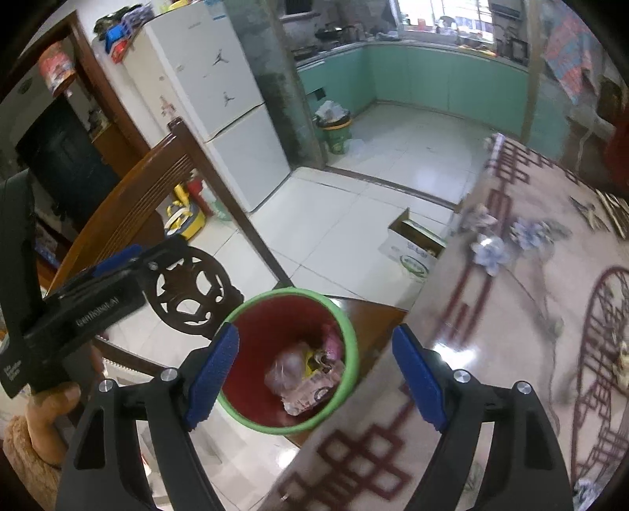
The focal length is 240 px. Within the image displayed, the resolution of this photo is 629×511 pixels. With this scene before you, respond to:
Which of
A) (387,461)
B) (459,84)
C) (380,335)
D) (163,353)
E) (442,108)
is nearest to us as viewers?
(387,461)

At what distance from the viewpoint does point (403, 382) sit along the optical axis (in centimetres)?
21.8

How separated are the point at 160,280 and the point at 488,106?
2636mm

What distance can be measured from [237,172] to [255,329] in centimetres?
120.6

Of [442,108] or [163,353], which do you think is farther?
[442,108]

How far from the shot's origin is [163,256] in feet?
0.44

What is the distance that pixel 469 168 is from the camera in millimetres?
1361

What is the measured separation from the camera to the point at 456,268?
0.27 metres

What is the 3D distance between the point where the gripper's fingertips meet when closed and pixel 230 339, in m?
0.05

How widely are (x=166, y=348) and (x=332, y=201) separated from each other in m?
1.38

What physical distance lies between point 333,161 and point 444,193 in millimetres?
847

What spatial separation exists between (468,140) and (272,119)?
5.251 ft

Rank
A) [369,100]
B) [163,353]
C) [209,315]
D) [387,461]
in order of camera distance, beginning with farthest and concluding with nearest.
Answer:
1. [369,100]
2. [163,353]
3. [209,315]
4. [387,461]

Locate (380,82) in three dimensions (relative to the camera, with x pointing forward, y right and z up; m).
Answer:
(1.970, 0.695, 1.951)

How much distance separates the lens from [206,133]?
1.08 m

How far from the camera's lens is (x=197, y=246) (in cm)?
160.0

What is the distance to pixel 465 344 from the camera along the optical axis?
218 millimetres

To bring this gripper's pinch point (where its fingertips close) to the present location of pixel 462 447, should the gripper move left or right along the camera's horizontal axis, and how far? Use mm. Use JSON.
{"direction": "right", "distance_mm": 39}

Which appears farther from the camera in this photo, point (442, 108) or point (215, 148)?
point (442, 108)

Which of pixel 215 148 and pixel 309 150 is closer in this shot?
pixel 215 148

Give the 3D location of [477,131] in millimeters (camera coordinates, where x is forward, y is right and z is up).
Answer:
(1583, 1483, 1215)

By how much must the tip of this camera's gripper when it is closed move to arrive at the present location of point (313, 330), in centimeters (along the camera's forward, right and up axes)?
(38.6, -0.4, -10.6)

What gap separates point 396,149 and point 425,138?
0.34 metres

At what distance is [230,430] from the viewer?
86.6 cm

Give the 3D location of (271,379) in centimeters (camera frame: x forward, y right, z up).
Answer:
(47.8, -9.4, -24.9)

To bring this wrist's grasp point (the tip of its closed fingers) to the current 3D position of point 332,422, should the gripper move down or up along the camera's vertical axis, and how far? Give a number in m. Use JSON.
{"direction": "down", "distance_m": 0.137}

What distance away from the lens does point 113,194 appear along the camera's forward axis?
27.4 centimetres
